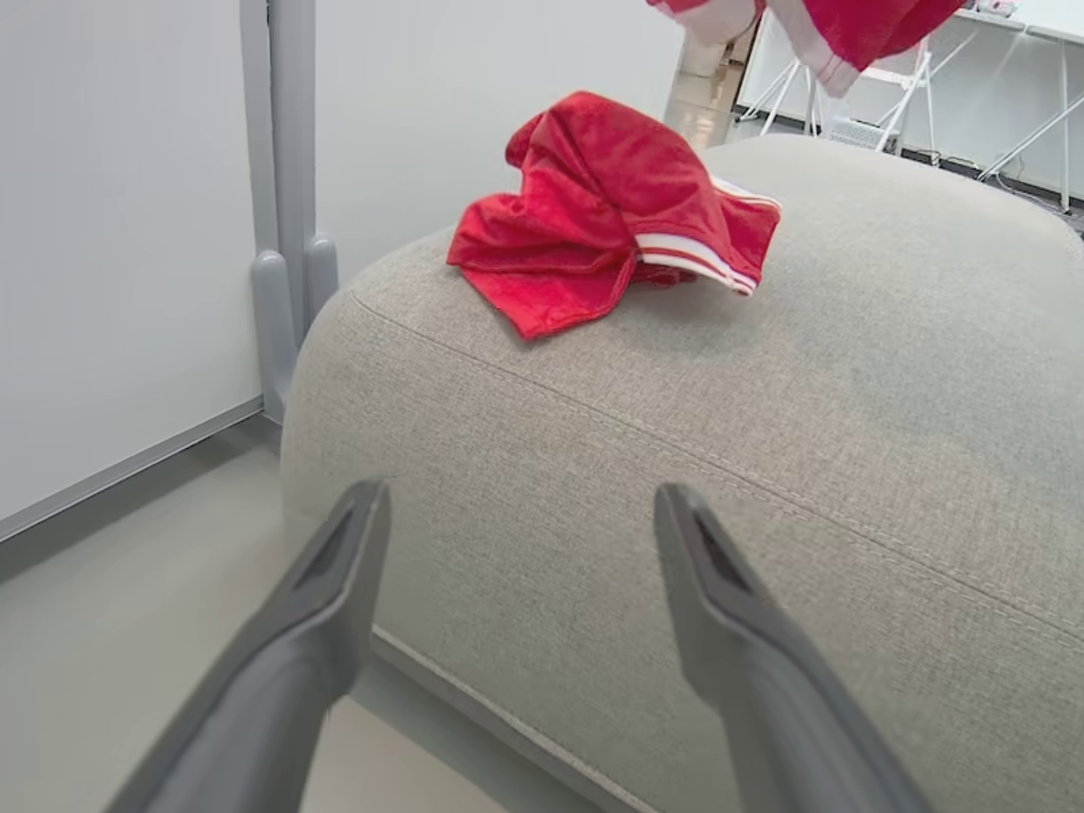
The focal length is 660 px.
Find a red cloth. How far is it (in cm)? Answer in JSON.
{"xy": [619, 215], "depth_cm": 36.3}
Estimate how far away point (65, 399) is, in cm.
54.2
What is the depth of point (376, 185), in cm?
75.1
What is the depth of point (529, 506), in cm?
34.4
